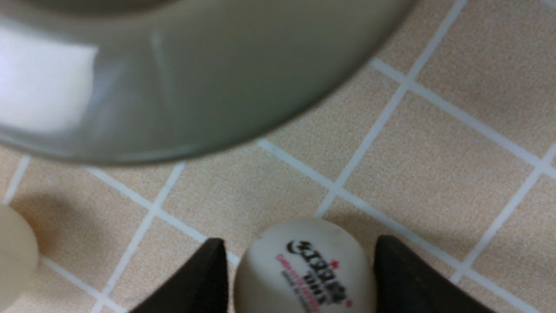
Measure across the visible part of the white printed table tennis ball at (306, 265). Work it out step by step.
Actual size ≈ 3.5 cm
Opposite edges: (239, 265), (369, 265)
Size in the image = 369 - 239 = 130 px
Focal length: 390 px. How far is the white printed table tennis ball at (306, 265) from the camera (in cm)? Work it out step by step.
Depth = focal length * actual size / size in the image = 390 * 3.5 / 130 = 10.5 cm
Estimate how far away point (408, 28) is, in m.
0.119
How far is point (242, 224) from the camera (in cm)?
13.3
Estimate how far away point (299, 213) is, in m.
0.130
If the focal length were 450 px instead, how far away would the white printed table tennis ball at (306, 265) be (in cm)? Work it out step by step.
Depth = focal length * actual size / size in the image = 450 * 3.5 / 130 = 12.1 cm
